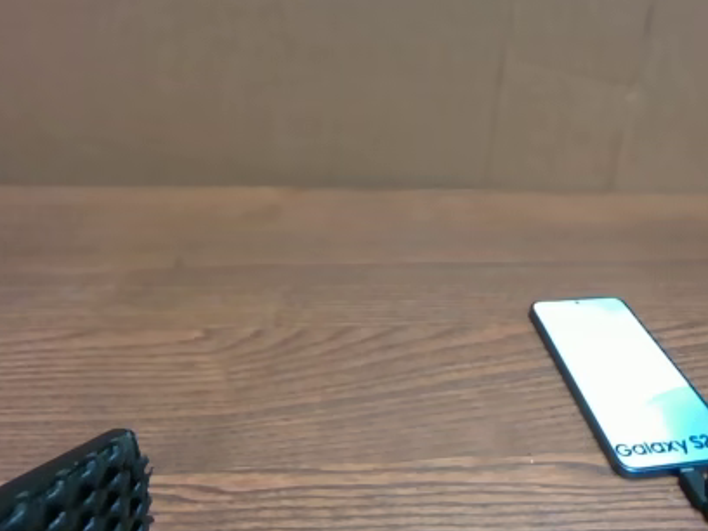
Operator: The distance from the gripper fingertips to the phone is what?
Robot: 10.7 in
